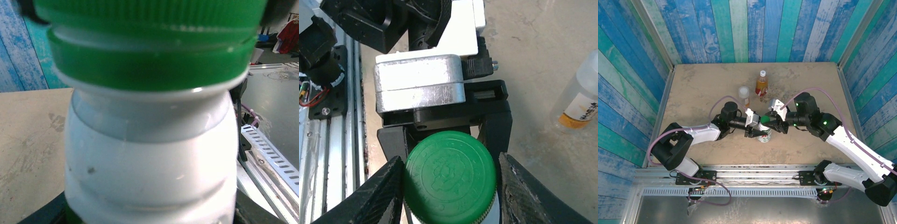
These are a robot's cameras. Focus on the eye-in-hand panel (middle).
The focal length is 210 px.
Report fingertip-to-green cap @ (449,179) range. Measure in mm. 13 millimeters.
